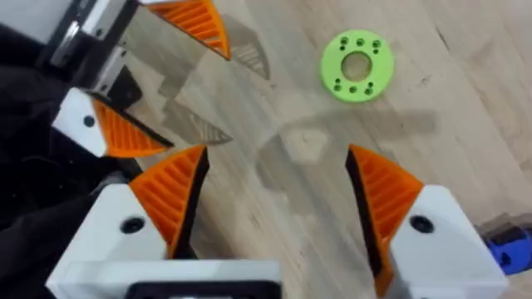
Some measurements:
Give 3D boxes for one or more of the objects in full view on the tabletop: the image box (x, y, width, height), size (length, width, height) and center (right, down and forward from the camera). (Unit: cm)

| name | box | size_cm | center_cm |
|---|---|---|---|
| green plastic ring | [321, 30, 73, 72] | [8.2, 8.2, 1.8] | [10.9, -10.0, 36.6] |

